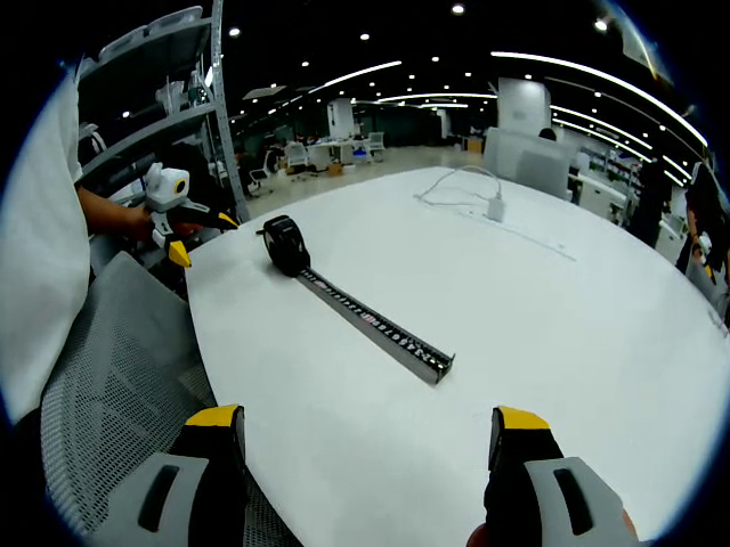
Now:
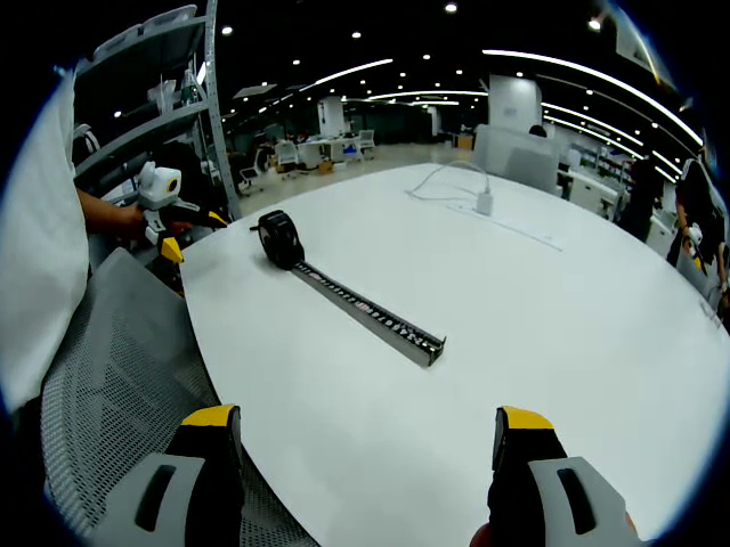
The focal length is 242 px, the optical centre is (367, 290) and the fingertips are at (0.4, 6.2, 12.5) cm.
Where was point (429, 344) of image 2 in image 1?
[437, 360]
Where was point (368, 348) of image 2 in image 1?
[374, 361]
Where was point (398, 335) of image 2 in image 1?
[405, 350]
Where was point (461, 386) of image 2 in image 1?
[468, 405]
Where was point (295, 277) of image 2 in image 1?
[301, 285]
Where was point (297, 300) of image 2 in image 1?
[302, 308]
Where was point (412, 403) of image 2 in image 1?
[417, 422]
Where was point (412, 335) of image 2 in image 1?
[419, 351]
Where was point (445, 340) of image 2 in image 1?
[454, 357]
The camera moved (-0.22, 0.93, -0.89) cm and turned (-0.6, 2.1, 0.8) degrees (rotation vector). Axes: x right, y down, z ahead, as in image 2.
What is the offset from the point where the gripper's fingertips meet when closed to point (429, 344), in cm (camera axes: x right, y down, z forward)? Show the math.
Same point in image 1: (437, 360)
Lens distortion: too large to triangulate
Depth by eye ≈ 21.9 cm
Right of the camera ≈ 5.9 cm
Down from the camera ≈ 5.1 cm
From the fingertips = (right, down, depth) - fingertips = (5.9, 5.1, 21.9) - (0.4, 6.2, 12.5) = (5.5, -1.1, 9.4) cm
Between the fingers? no
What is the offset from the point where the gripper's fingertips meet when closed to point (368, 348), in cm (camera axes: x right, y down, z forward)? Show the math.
Same point in image 1: (374, 361)
Lens distortion: too large to triangulate
Depth by eye ≈ 23.5 cm
Right of the camera = (x - centre x) * depth / focal length = (368 - 367) * 23.5 / 242 = 0.1 cm
Down from the camera = (y - centre y) * depth / focal length = (348 - 290) * 23.5 / 242 = 5.6 cm
From the fingertips = (right, down, depth) - fingertips = (0.1, 5.6, 23.5) - (0.4, 6.2, 12.5) = (-0.3, -0.6, 11.0) cm
Between the fingers? no
